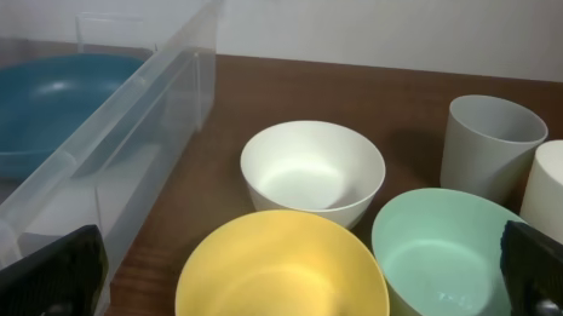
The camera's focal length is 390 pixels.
[INFO] the yellow bowl at pixel (280, 268)/the blue bowl at pixel (5, 118) closer to jaws: the yellow bowl
[INFO] end effector to the white bowl at pixel (312, 164) axial: 250 millimeters
[INFO] fingertips to the container at pixel (110, 19): 448 millimeters
[INFO] the white bowl at pixel (312, 164) horizontal offset from tool tip: 16 millimeters to the right
